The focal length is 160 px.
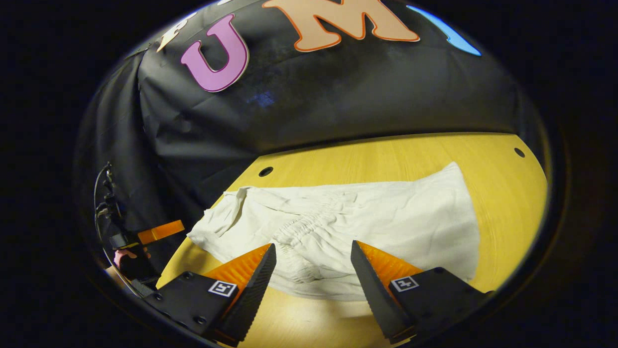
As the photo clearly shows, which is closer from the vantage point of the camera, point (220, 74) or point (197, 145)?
point (220, 74)

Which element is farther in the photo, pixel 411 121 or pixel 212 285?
pixel 411 121

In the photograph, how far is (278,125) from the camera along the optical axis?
18.87 inches

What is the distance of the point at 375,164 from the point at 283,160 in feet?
1.031

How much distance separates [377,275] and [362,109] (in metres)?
0.417

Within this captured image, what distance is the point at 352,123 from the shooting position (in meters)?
0.420

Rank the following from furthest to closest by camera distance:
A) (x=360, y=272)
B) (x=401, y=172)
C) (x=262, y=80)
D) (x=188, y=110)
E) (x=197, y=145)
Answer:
(x=197, y=145)
(x=188, y=110)
(x=262, y=80)
(x=401, y=172)
(x=360, y=272)

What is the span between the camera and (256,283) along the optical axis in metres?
0.082

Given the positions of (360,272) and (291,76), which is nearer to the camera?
(360,272)

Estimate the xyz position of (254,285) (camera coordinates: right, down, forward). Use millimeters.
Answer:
(-37, 85, 78)

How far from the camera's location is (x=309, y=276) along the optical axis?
175 mm

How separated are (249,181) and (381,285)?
0.501 m

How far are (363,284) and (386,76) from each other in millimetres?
452

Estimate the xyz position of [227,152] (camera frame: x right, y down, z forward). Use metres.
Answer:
(-0.340, -0.106, 0.607)

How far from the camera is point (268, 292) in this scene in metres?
0.172

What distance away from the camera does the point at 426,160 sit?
0.307 meters

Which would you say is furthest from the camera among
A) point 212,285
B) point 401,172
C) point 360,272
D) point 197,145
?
point 197,145

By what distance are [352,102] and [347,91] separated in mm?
37

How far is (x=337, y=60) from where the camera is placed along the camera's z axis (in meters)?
0.298

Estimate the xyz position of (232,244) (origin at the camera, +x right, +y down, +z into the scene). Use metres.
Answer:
(-0.159, 0.164, 0.276)

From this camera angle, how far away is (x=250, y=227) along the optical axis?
31.0 cm

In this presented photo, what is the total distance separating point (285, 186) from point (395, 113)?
1.215 ft

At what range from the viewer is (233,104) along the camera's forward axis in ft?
1.420
